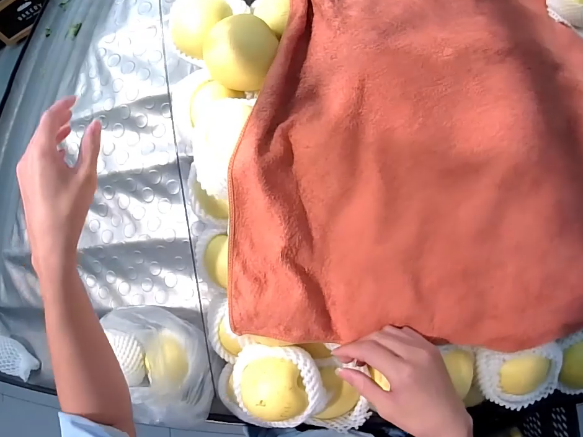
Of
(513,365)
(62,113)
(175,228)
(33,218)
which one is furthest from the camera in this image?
(175,228)

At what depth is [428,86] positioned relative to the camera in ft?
1.050

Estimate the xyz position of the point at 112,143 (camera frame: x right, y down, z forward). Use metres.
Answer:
(-0.268, -0.119, 0.524)

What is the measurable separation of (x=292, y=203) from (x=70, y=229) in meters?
0.198

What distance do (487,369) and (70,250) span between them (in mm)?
434

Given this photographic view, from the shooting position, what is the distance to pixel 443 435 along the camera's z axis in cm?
29.5

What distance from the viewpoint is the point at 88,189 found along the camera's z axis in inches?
11.24

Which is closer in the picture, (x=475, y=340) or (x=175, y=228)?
(x=475, y=340)

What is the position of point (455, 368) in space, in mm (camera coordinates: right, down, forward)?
(175, 151, 349)

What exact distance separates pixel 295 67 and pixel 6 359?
2.457 feet

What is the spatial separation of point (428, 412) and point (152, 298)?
1.394 feet

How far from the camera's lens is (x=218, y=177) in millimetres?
364

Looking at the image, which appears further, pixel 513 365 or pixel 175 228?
pixel 175 228

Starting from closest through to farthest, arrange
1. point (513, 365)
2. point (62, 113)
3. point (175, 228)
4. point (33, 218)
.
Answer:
point (33, 218) < point (62, 113) < point (513, 365) < point (175, 228)

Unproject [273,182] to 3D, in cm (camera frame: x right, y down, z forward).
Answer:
(-1.6, -3.3, 34.1)

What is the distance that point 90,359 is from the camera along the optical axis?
0.974 ft

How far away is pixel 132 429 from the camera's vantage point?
0.359 meters

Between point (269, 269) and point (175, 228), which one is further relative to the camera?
point (175, 228)

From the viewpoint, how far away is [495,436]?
103.6cm

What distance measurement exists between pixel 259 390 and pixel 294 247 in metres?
0.156

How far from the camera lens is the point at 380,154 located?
0.340m

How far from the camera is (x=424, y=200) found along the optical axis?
0.345m

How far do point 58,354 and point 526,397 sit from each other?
51.7 cm
